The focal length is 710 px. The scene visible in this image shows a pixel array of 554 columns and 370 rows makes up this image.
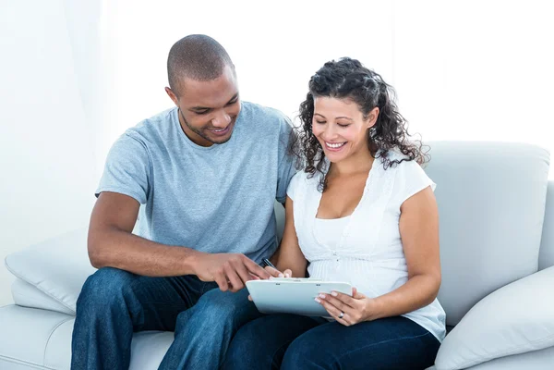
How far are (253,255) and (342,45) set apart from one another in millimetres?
1116

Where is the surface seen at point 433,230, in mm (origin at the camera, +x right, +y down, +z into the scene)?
(384, 112, 1749)

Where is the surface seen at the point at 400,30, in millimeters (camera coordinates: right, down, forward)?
(467, -583, 2705)

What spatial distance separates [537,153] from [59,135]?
2.21 meters

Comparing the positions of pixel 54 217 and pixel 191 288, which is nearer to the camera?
pixel 191 288

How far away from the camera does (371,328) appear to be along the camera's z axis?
1.64 meters

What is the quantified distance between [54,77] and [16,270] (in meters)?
1.41

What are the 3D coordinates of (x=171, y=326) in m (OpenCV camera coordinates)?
(-0.29, 0.40, 1.99)

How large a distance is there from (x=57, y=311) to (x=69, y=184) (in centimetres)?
139

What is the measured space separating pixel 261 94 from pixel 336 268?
1.35m

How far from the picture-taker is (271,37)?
9.75 ft

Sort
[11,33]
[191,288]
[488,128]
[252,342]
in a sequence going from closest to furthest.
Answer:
[252,342]
[191,288]
[488,128]
[11,33]

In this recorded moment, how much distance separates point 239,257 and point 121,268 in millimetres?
364

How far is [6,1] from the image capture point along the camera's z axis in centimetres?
312

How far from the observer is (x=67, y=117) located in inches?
132

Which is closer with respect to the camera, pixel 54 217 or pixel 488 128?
pixel 488 128

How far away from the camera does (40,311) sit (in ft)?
7.03

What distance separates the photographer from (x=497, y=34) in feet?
8.33

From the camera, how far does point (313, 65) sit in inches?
114

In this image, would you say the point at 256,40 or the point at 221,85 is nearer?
the point at 221,85

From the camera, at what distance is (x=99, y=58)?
332cm

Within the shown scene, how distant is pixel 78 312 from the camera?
181cm

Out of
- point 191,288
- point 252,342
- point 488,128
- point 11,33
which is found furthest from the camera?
point 11,33
